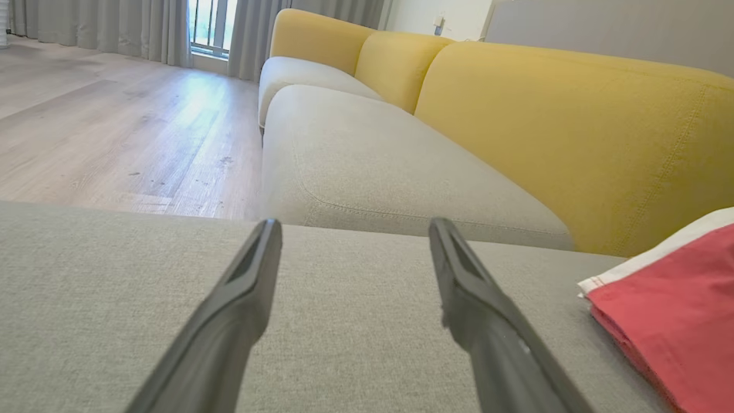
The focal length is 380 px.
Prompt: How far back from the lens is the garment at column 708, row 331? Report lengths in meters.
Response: 0.3 metres from the camera.

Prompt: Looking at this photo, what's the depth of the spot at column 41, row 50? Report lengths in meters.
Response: Looks like 2.5 metres.

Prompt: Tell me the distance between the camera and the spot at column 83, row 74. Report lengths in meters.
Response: It's about 2.2 metres away.

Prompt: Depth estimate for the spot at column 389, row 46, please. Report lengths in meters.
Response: The camera is 2.1 metres from the spot at column 389, row 46.

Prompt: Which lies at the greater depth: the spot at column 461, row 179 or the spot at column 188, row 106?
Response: The spot at column 188, row 106, I'd say.

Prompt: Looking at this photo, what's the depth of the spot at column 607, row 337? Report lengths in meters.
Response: Around 0.3 metres.

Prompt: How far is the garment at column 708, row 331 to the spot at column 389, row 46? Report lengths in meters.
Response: approx 2.0 metres

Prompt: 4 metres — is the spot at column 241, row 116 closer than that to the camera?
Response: Yes.

